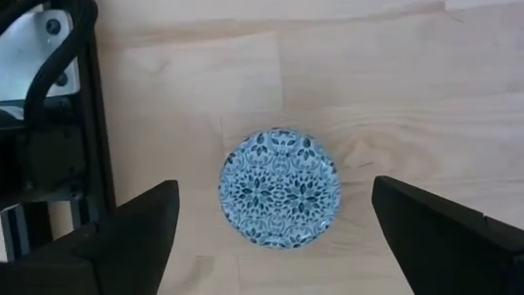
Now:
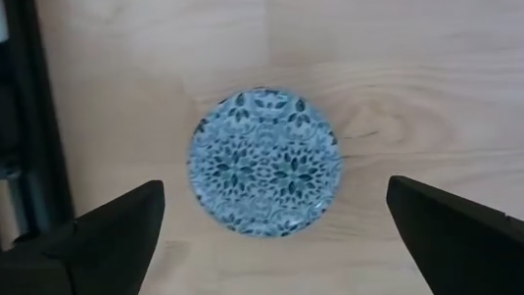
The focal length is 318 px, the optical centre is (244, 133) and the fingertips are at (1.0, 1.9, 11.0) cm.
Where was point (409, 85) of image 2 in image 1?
[398, 124]
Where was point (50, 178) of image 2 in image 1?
[104, 200]
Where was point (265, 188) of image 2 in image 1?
[280, 208]
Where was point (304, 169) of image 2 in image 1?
[310, 192]
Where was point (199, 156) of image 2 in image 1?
[228, 182]
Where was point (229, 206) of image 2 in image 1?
[251, 222]
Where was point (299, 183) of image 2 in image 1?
[307, 204]
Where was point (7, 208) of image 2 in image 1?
[68, 224]
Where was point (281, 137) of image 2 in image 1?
[292, 167]
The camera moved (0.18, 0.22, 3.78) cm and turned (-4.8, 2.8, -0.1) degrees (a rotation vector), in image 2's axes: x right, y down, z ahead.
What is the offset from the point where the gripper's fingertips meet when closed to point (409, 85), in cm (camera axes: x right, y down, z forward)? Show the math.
In image 1: (398, 124)
Lens distortion: small
With the camera's turn undone = (398, 124) rotated by (4.8, -2.8, 0.1) degrees = (380, 98)
Disparity in x = 380 − 409 = -29 px
Pixels from centre = 380 − 244 = 136 px
Depth = (focal length × move right − pixels from centre × move ahead) ÷ disparity = (318 × 0.18 − 136 × 3.78) ÷ (-29) = (57.24 − 514.08) ÷ (-29) = -456.84 ÷ (-29) = 15.8 cm
Right of the camera = (x − centre x) × depth ÷ focal length = (409 − 244) × 15.8 ÷ 318 = 8.2 cm
Down from the camera = (y − centre y) × depth ÷ focal length = (85 − 133) × 15.8 ÷ 318 = -2.4 cm
From the fingertips = (right, down, depth) − fingertips = (8.2, -2.4, 15.8) − (1.0, 1.9, 11.0) = (7.2, -4.3, 4.8) cm
Is that point where the fingertips would close? no
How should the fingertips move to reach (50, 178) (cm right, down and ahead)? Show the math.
In image 1: (104, 200)
Lens distortion: small
With the camera's turn undone = (104, 200) rotated by (4.8, -2.8, 0.1) degrees = (87, 174)
Disparity in x = 87 − 50 = 37 px
Pixels from centre = 87 − 244 = -157 px
Depth = (focal length × move right − pixels from centre × move ahead) ÷ disparity = (318 × 0.18 − (-157) × 3.78) ÷ 37 = (57.24 − (-593.46)) ÷ 37 = 650.7 ÷ 37 = 17.6 cm
Right of the camera ≈ -10.9 cm
Down from the camera ≈ 2.5 cm
From the fingertips = (right, down, depth) − fingertips = (-10.9, 2.5, 17.6) − (1.0, 1.9, 11.0) = (-11.9, 0.6, 6.6) cm
Is that point where the fingertips would close? no
